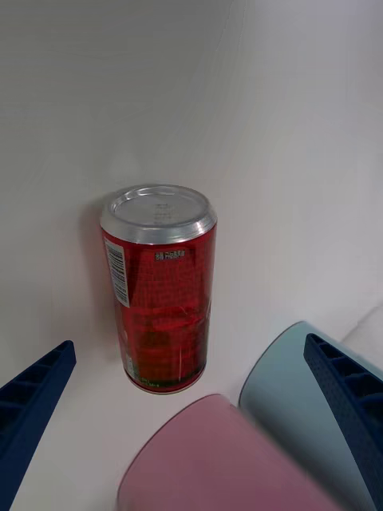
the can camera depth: 132 millimeters
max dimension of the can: 111 millimeters
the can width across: 47 millimeters
